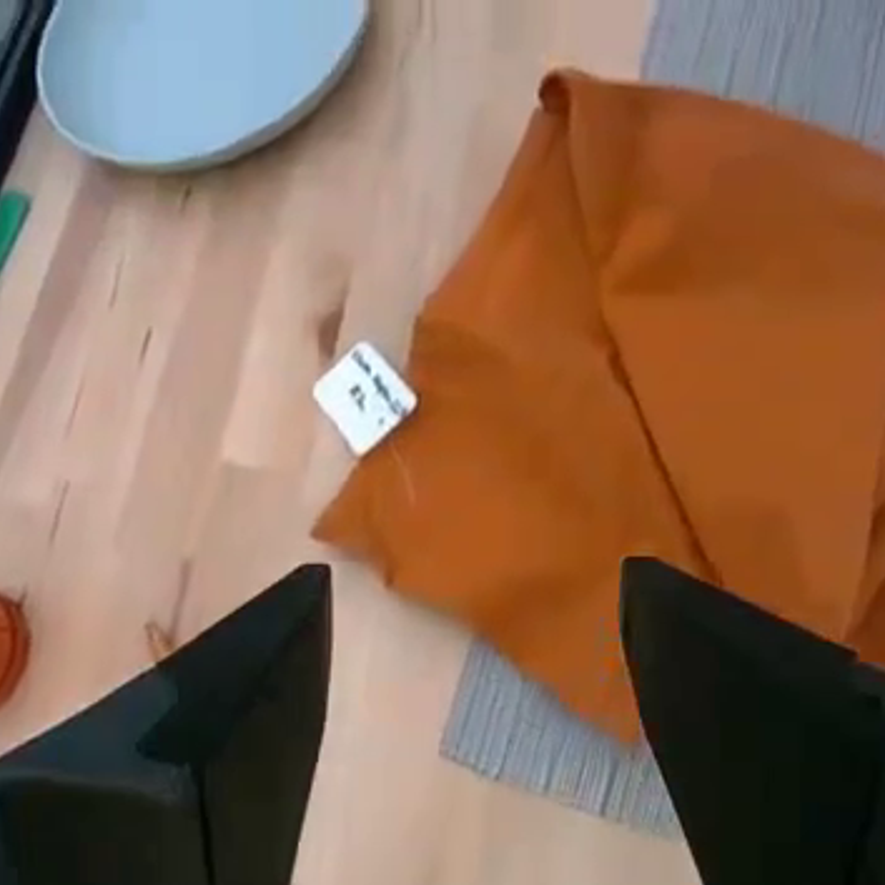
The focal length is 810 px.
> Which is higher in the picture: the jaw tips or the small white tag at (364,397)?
the small white tag at (364,397)
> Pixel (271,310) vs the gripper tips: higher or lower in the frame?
higher
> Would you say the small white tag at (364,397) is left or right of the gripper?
left
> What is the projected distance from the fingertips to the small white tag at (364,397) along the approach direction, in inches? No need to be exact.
10
